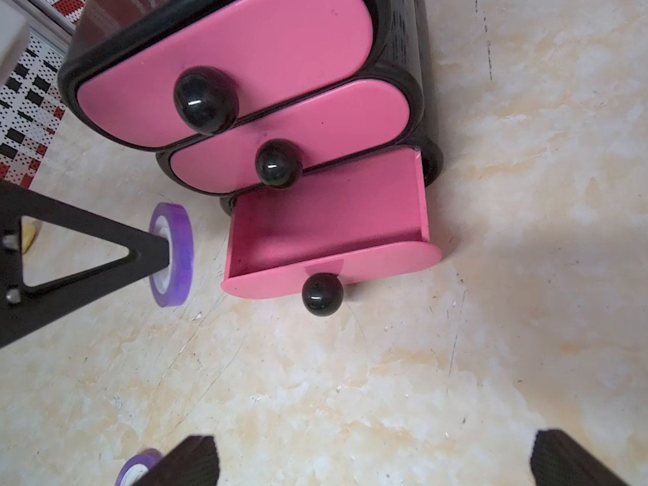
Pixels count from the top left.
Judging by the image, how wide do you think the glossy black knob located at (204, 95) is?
Side to side, the width of the glossy black knob located at (204, 95) is about 30 millimeters.
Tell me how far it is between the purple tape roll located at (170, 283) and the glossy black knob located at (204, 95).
Straight-line distance, the purple tape roll located at (170, 283) to the glossy black knob located at (204, 95): 97 millimeters.
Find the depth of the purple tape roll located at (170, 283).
The depth of the purple tape roll located at (170, 283) is 196 millimeters.
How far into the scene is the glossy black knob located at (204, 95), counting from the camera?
The glossy black knob located at (204, 95) lies at roughly 173 millimeters from the camera.
